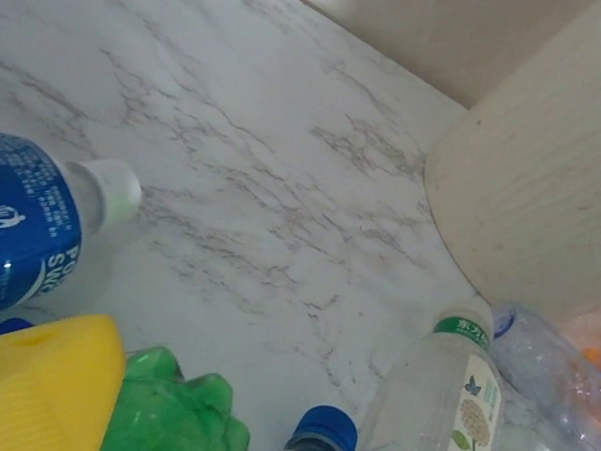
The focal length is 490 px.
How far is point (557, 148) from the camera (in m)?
0.351
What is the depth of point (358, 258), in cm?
34.4
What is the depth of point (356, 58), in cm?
49.1
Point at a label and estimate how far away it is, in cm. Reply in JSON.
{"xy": [21, 216], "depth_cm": 15.8}
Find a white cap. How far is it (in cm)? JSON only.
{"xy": [118, 182], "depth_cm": 21.1}
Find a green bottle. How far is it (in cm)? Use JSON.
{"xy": [176, 439], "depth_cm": 16.4}
